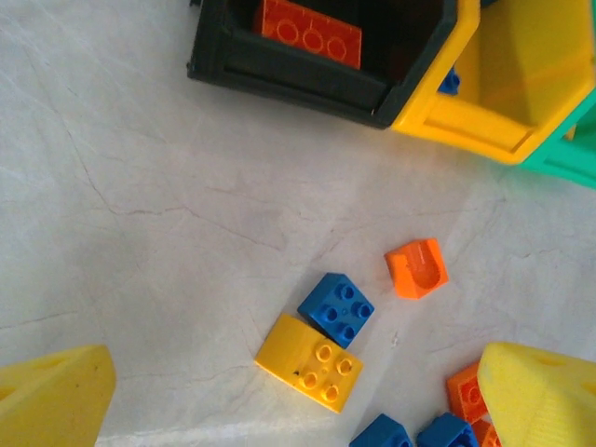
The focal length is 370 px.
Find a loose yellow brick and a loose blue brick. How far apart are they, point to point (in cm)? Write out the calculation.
Loose yellow brick: at (309, 361), depth ≈ 19.9 cm
Loose blue brick: at (337, 310), depth ≈ 20.5 cm
Offset in the image plane ≈ 3.1 cm
Depth offset = 20.5 − 19.9 = 0.6 cm
Total distance = √(offset in the image plane² + depth offset²) = √(3.1² + 0.6²) = 3.2 cm
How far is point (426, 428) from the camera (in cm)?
24.9
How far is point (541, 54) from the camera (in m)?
0.25
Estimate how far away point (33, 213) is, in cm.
16.6
